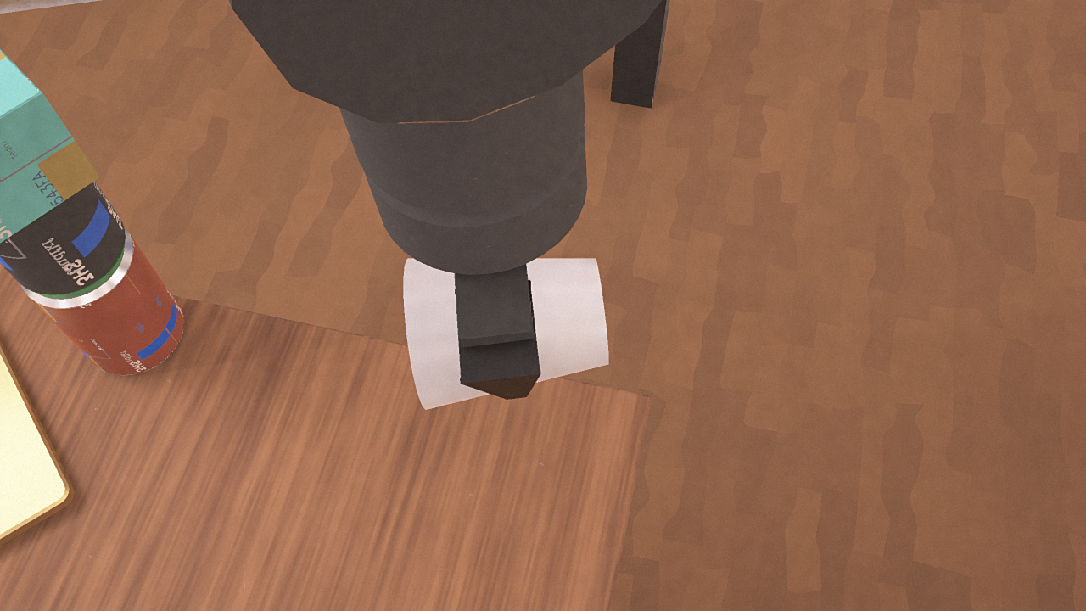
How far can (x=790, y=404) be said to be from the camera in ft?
4.57

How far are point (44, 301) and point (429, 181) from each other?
0.45 meters

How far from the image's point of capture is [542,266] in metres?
0.39

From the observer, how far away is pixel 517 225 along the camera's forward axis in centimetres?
28.9

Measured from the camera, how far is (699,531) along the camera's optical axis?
51.30 inches

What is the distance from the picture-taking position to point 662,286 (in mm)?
1493

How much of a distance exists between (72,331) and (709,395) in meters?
0.95

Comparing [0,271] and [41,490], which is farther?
[0,271]

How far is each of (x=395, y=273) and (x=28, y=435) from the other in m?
0.86

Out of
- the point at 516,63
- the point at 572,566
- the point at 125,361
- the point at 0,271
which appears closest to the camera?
the point at 516,63

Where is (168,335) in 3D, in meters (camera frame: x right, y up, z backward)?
(-0.273, -0.022, -0.695)

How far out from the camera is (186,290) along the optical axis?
4.899 feet

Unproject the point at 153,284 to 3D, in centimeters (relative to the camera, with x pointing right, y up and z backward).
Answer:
(-27.1, 1.4, -66.2)

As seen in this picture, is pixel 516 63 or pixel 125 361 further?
pixel 125 361

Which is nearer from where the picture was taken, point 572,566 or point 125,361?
point 572,566

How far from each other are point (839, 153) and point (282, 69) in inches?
61.25

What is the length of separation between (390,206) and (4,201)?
0.30 metres

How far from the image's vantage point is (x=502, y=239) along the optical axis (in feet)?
0.96

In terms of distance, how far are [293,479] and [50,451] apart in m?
0.17

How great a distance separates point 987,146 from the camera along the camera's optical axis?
5.329ft

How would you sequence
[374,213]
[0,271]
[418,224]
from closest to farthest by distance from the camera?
[418,224], [0,271], [374,213]

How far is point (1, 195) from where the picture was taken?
479mm

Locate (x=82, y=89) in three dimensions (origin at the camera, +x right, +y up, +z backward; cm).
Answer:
(-82.0, 38.4, -169.6)
